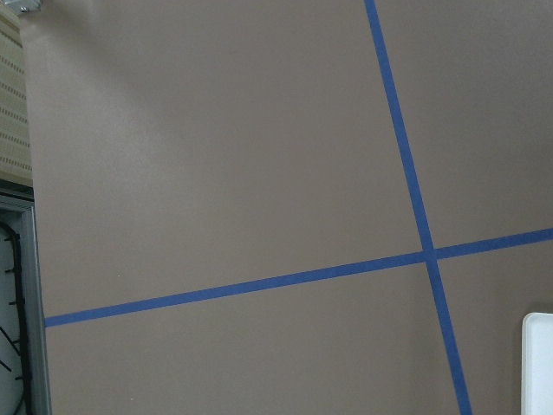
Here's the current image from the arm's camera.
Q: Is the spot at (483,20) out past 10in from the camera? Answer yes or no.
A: yes
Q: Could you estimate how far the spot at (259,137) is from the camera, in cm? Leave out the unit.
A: 41
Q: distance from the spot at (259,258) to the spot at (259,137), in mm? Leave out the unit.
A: 124
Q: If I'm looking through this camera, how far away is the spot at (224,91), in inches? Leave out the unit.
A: 17
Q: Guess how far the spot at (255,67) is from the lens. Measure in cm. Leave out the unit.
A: 43
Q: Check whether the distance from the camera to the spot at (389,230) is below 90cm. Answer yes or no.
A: yes
